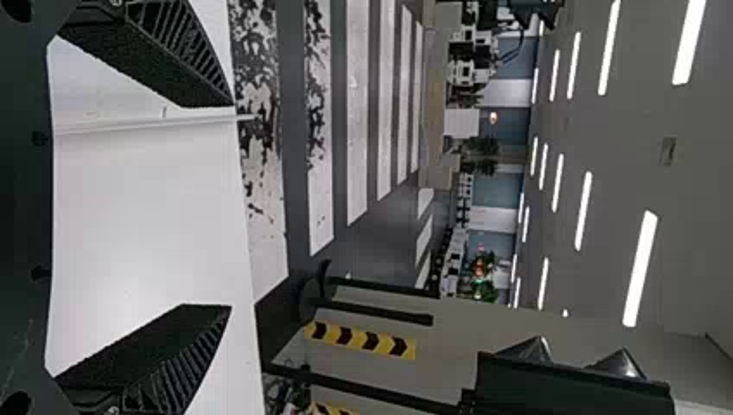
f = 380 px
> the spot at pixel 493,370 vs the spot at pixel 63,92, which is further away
the spot at pixel 493,370
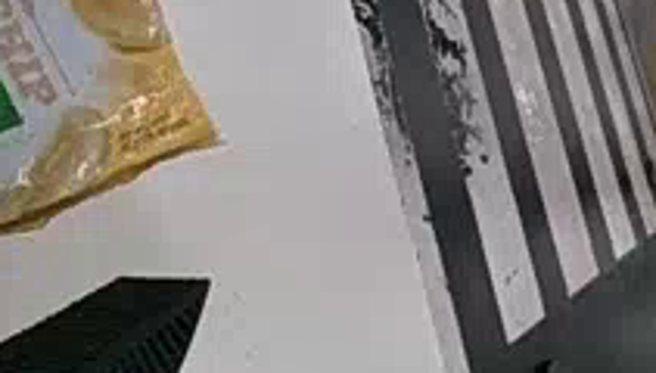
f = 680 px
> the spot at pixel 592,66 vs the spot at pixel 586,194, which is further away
the spot at pixel 592,66
